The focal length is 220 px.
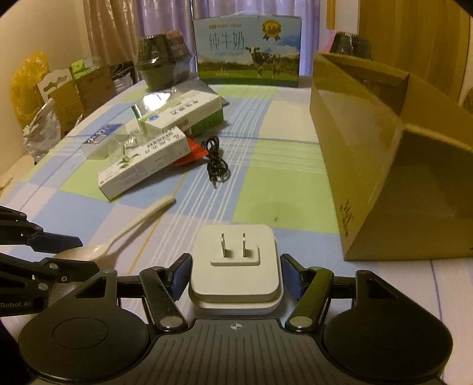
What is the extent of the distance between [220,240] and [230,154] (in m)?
0.203

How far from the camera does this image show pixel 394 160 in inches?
4.02

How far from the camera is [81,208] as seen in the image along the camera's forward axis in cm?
24.4

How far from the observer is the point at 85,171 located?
308 millimetres

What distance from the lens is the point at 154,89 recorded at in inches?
21.84

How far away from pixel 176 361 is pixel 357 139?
7.22 inches

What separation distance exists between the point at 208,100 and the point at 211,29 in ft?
0.991

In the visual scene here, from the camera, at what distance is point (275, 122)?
1.212ft

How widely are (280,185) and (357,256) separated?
0.394 feet

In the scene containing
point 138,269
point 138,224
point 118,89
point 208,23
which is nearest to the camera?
point 138,269

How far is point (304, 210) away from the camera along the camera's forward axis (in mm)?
225

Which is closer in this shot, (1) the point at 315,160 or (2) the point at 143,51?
(1) the point at 315,160

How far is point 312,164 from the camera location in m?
0.282

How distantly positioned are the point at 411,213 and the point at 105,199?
32.5cm

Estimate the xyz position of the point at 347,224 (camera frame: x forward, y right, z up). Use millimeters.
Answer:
(179, 99, -16)

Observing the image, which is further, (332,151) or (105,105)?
(105,105)

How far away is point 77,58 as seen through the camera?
4.113 ft

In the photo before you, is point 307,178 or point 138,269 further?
point 307,178

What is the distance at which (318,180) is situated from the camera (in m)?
0.259

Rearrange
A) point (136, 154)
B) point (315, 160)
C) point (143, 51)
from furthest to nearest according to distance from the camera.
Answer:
point (143, 51) > point (315, 160) > point (136, 154)

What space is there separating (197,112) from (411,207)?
0.295 m

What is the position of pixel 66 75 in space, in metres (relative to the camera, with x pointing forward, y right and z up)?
(1.026, -1.192, 0.916)

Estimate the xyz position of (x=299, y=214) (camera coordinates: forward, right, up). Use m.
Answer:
(0.223, 0.066, -0.009)
